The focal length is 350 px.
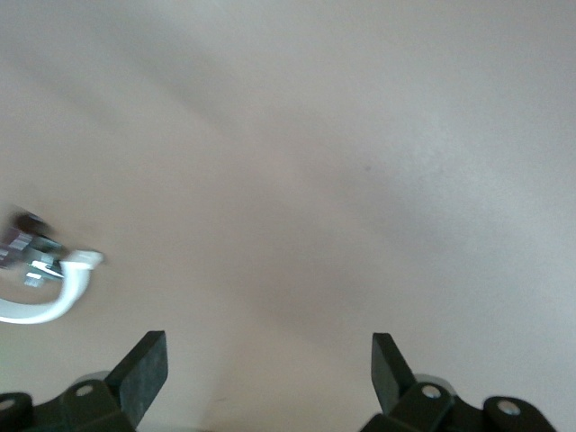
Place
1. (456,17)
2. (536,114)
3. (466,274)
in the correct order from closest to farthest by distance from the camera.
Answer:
1. (456,17)
2. (536,114)
3. (466,274)

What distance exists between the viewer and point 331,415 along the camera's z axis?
0.507 m

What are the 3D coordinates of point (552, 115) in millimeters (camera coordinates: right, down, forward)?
(241, -96, 319)

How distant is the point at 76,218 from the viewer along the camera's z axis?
0.367 metres

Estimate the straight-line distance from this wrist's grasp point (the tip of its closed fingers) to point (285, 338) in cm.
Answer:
28.8

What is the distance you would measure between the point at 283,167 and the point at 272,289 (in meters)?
0.147

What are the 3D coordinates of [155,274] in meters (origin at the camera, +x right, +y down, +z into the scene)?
(-0.155, 0.063, 0.398)

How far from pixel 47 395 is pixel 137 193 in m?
0.356

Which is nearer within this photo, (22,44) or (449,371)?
(22,44)

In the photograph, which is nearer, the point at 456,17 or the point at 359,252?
the point at 456,17

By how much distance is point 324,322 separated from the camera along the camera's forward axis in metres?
0.427

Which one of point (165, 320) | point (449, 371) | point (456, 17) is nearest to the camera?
point (456, 17)

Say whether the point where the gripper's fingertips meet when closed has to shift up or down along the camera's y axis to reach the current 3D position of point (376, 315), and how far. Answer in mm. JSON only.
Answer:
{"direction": "down", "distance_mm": 54}

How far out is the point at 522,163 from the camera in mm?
339

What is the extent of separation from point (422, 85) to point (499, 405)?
27.9 cm

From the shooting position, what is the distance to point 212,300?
1.354ft

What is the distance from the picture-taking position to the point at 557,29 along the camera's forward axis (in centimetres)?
28.9

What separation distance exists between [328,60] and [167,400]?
0.485 m

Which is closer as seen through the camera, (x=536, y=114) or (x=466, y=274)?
(x=536, y=114)

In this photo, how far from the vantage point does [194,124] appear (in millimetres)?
324

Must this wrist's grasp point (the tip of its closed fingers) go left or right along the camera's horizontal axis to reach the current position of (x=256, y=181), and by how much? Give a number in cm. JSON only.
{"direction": "left", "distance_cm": 2.4}

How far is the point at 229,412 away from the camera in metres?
0.503

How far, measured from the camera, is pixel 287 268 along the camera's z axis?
0.393 meters

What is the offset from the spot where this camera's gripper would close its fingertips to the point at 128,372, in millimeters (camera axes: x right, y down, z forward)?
(-44, -11, -49)

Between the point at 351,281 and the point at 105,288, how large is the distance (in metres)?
0.287

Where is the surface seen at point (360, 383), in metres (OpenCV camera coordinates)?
(0.095, 0.225, 0.476)

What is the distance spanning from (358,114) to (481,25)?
0.396 ft
